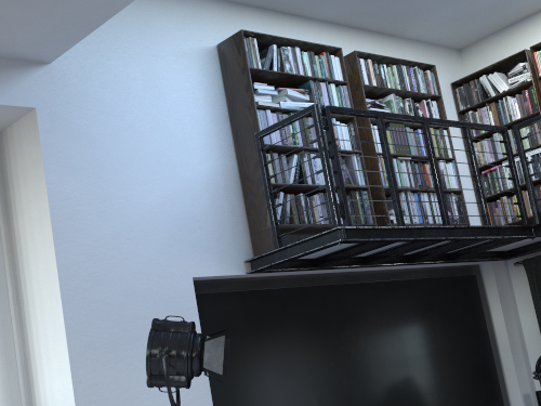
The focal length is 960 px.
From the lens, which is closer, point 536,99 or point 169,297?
point 169,297

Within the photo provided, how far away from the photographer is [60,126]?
603 centimetres

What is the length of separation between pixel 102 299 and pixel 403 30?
13.2ft

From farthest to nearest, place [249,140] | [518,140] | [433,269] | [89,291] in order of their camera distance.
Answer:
[433,269] → [518,140] → [249,140] → [89,291]

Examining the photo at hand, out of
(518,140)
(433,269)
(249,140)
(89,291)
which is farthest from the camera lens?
(433,269)

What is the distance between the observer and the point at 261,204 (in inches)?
264

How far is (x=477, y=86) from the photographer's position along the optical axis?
8752mm

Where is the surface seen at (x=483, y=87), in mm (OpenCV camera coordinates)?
(1962, -1068, 8750)

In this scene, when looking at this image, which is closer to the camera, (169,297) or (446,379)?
(169,297)

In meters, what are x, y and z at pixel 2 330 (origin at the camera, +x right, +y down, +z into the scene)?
(-1.60, 0.77, 5.86)

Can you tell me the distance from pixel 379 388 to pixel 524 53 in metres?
3.28

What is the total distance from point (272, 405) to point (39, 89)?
263cm

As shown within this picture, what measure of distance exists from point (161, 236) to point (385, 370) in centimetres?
229

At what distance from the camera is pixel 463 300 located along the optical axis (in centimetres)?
840

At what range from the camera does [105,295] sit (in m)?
5.91

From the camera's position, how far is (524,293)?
8.65 meters

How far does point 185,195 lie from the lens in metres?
6.53

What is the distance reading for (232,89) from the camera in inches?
274

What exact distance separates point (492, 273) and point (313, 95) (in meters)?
2.63

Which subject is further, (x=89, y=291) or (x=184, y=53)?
(x=184, y=53)

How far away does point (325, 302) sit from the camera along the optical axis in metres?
7.27

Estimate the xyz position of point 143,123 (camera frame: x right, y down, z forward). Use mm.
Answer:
(-843, -526, 6459)

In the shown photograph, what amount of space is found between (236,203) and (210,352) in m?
1.77
